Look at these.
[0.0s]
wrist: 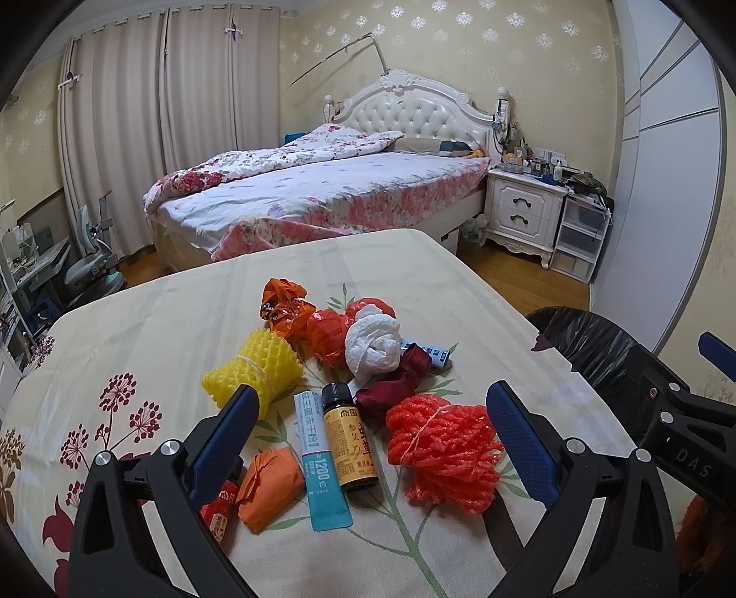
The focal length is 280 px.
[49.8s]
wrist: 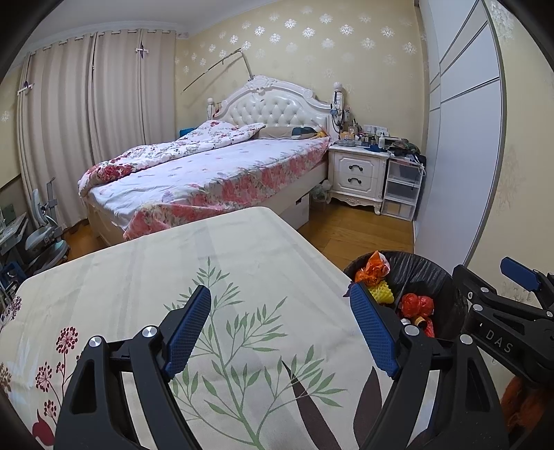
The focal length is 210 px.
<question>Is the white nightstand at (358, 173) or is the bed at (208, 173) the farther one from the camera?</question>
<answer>white nightstand</answer>
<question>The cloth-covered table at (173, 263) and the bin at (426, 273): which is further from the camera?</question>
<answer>bin</answer>
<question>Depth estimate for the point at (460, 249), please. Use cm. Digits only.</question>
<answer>48.5</answer>
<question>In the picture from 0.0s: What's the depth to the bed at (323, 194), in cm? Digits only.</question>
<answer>76.4</answer>
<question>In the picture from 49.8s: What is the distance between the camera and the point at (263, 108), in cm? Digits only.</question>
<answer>220.1</answer>
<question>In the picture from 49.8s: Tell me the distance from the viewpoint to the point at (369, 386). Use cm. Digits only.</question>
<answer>15.1</answer>
